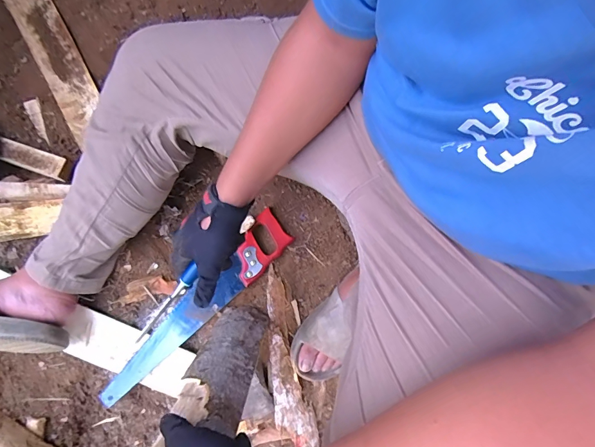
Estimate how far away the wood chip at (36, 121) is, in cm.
76.6
